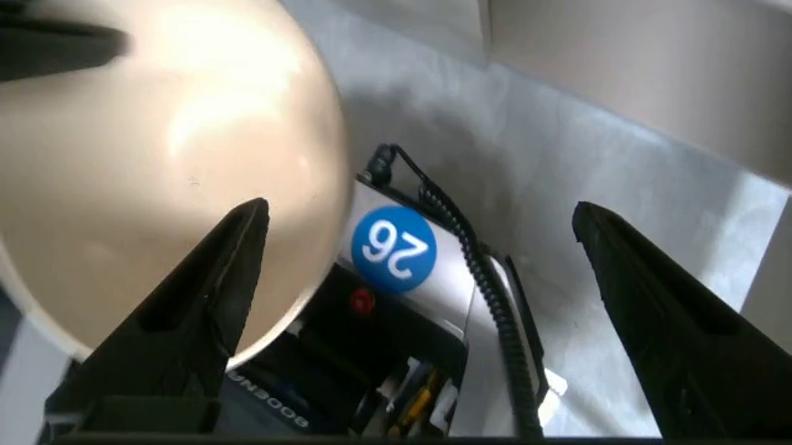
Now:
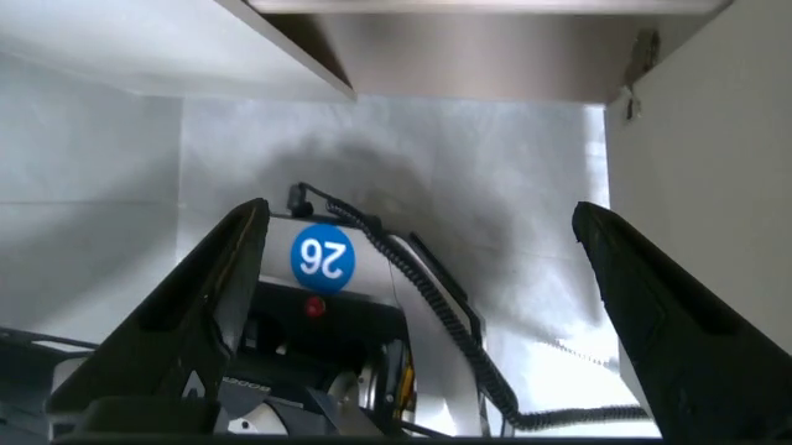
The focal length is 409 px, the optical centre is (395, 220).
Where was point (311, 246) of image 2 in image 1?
[384, 230]
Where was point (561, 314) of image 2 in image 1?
[606, 386]
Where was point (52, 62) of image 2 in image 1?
out of view
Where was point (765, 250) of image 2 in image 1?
out of view
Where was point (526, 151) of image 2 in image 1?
[649, 199]
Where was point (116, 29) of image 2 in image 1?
out of view
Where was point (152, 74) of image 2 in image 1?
out of view
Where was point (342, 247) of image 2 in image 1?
[423, 246]
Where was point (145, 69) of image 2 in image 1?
out of view
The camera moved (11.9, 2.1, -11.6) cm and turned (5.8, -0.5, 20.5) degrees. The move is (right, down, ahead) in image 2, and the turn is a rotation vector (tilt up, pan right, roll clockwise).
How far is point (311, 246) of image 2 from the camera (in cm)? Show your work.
Same point in image 1: (384, 230)
Lens distortion: small
Without the rotation = (384, 230) rotated by (-5.8, 0.5, -20.5) degrees = (399, 273)
Shift in x = 399 - 311 = 88 px
Pixels from centre = 399 - 395 = 4 px
Depth = (focal length * move right - pixels from centre * move ahead) / shift = (409 * 11.9 - 4 * (-11.6)) / 88 = (4867.1 - (-46.4)) / 88 = 4913.5 / 88 = 55.8 cm
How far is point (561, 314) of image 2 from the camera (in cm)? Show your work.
Same point in image 1: (606, 386)
Lens distortion: small
Without the rotation = (606, 386) rotated by (-5.8, 0.5, -20.5) degrees = (673, 346)
Shift in x = 673 - 561 = 112 px
Pixels from centre = 673 - 395 = 278 px
Depth = (focal length * move right - pixels from centre * move ahead) / shift = (409 * 11.9 - 278 * (-11.6)) / 112 = (4867.1 - (-3224.8)) / 112 = 8091.9 / 112 = 72.2 cm
